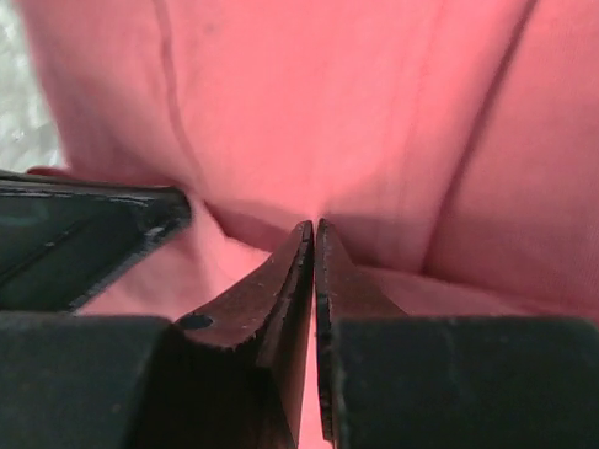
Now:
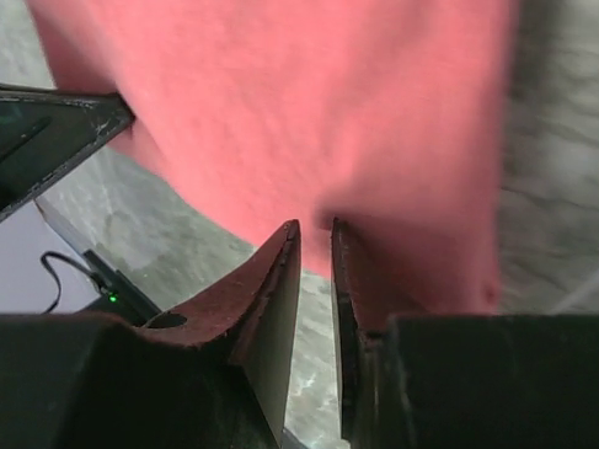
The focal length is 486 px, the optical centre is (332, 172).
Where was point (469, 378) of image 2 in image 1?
on the gripper
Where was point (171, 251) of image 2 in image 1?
out of view
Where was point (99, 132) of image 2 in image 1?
moved
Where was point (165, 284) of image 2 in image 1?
out of view
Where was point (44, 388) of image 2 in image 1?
on the gripper
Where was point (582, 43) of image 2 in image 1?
out of view
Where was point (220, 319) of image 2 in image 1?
on the gripper
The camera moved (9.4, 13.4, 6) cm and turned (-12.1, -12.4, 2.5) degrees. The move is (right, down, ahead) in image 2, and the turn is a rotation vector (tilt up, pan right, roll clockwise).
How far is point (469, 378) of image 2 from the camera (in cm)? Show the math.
In image 1: it moves with the camera, so can't triangulate
Depth by eye ≈ 3.1 cm
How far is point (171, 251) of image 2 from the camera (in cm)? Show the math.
In image 1: out of view, so can't triangulate
Depth by eye ≈ 34.8 cm
